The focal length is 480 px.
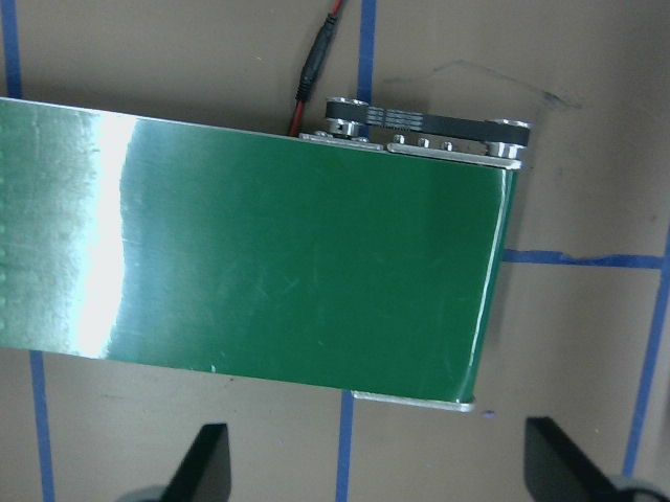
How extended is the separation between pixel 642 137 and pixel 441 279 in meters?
0.199

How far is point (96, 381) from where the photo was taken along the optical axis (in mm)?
385

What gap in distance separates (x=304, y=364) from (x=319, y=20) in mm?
231

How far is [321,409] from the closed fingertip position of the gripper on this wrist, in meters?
0.251

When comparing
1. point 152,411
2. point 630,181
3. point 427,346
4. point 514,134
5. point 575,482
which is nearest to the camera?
point 575,482

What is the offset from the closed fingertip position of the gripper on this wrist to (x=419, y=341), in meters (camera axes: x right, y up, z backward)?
(0.039, 0.000, -0.150)

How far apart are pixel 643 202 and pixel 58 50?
17.23 inches

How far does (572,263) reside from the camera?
0.377m

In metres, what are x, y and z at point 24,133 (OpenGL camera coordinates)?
(-0.181, 0.066, -0.275)

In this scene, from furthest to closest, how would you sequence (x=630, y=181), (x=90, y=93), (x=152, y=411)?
(x=152, y=411), (x=630, y=181), (x=90, y=93)

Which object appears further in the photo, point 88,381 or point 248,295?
point 88,381

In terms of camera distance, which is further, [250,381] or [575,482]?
[250,381]

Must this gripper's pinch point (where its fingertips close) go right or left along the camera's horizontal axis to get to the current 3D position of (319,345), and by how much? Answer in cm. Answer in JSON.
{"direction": "left", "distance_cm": 2.4}

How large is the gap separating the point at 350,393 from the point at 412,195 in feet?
0.619

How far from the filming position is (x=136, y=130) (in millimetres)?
277

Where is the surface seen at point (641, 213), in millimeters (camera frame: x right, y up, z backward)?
(231, 26, -371)

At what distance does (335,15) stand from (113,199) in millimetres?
188

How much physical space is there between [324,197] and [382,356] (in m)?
0.109

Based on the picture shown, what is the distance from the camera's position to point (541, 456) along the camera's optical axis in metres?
0.132

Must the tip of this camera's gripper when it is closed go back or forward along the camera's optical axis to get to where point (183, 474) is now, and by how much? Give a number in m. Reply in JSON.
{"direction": "back", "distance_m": 0.044}

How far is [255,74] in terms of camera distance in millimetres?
336

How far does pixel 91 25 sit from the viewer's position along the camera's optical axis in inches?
12.82

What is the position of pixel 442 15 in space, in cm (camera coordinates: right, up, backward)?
(7.0, 16.1, -33.3)

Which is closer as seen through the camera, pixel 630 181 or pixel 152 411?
pixel 630 181

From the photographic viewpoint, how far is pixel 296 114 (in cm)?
34.0

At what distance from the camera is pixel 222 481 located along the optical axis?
0.136 m

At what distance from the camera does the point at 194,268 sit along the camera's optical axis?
29.5 centimetres
